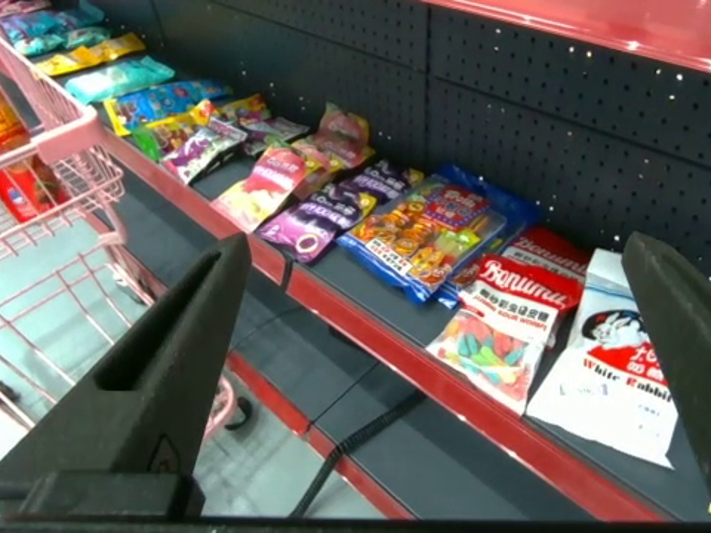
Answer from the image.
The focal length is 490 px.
Prompt: Pixel (x=254, y=64) — depth in cm? Tell me briefly.
Response: Approximately 102.0 cm.

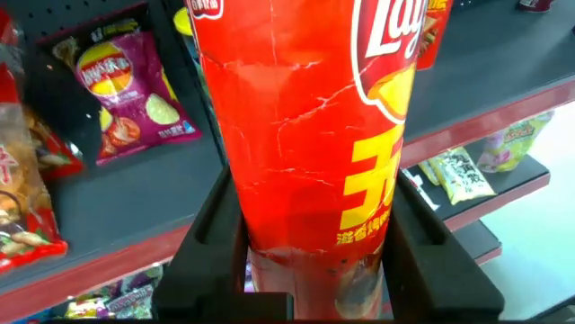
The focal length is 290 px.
Prompt: Pixel (x=76, y=54) — depth in cm? Tell me briefly.
Response: Approximately 40.6 cm.

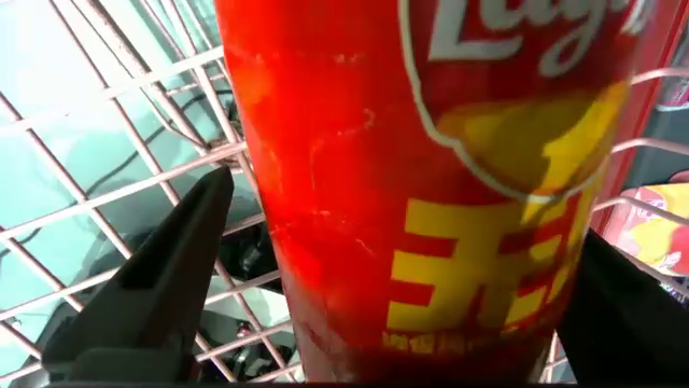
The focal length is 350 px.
Prompt: Pixel (x=619, y=178) — depth in cm? Tell me briefly.
Response: Approximately 24.6 cm.

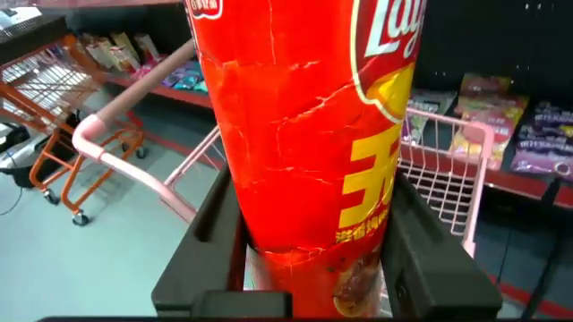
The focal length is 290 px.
Prompt: Pixel (x=549, y=172) — depth in cm? Tell me briefly.
Response: Approximately 59.1 cm.

